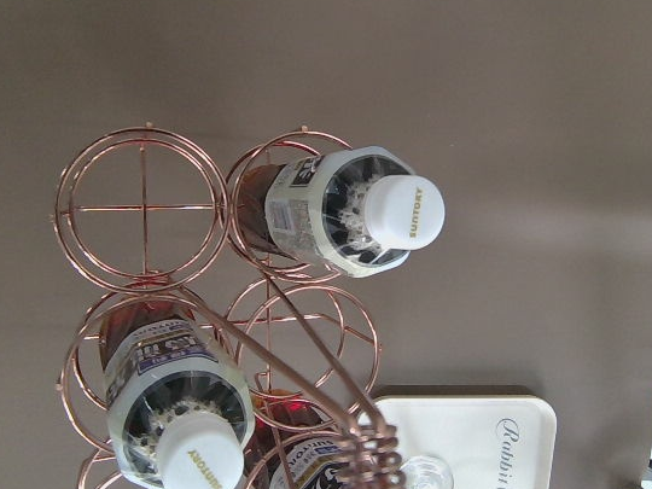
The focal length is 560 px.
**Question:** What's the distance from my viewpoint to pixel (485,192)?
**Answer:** Somewhere near 55.2 centimetres.

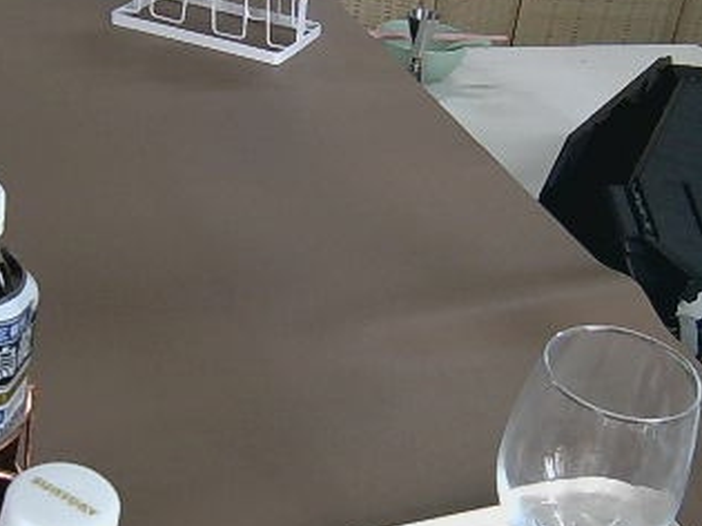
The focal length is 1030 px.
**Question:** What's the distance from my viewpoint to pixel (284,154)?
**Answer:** Somewhere near 100.4 centimetres.

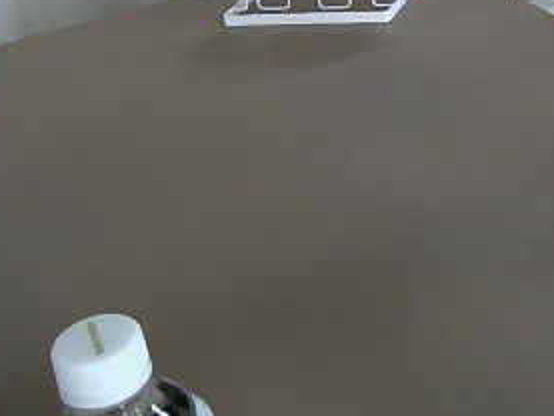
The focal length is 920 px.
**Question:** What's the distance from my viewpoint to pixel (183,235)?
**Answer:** Somewhere near 76.7 centimetres.

